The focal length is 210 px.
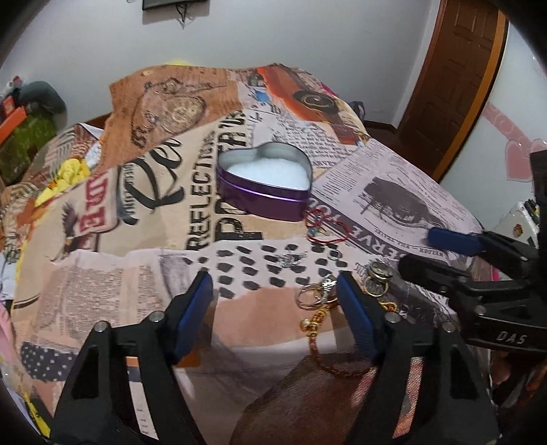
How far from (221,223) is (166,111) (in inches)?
17.86

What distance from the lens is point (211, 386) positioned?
0.291 feet

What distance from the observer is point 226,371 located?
3.74 inches

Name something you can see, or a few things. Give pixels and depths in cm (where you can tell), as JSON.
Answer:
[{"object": "bed", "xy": [410, 178], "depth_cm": 27.6}, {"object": "heart tin", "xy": [265, 181]}]

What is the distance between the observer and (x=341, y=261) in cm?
16.2

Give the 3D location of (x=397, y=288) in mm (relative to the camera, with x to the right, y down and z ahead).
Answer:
(98, 53, 140)

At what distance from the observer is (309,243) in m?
0.18

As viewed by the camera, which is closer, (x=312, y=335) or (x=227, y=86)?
(x=312, y=335)

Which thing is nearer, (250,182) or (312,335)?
(312,335)

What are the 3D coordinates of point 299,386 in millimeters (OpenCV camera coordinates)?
(14, 93, 90)

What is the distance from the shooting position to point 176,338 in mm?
63

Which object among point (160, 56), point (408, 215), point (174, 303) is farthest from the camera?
point (160, 56)

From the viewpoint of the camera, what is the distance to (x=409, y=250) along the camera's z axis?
17.0 centimetres

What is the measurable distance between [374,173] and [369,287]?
19.4cm

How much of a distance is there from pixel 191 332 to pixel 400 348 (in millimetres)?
82

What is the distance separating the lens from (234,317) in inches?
4.78

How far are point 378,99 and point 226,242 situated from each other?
214.3 cm

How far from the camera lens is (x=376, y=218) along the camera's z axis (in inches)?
8.26
